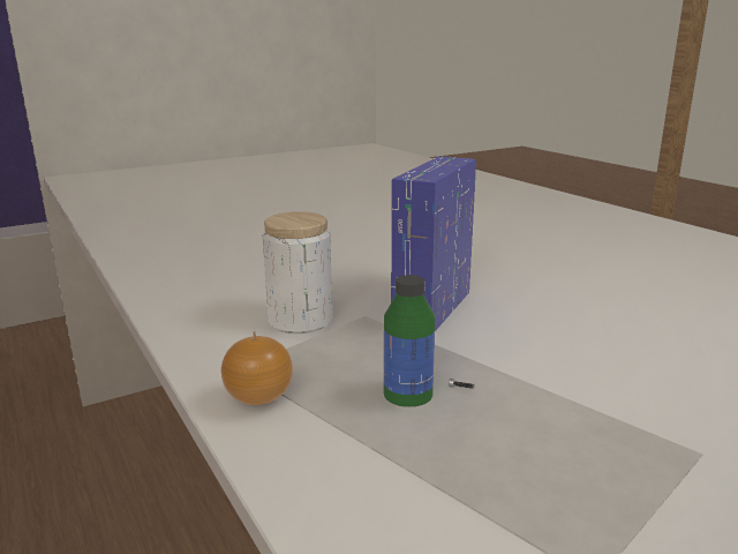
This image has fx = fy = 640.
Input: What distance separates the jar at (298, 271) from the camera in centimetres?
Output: 82.4
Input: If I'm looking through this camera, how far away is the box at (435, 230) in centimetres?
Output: 79.7
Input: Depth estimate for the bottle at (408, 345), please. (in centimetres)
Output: 66.1
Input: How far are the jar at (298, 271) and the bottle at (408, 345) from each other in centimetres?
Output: 22.4
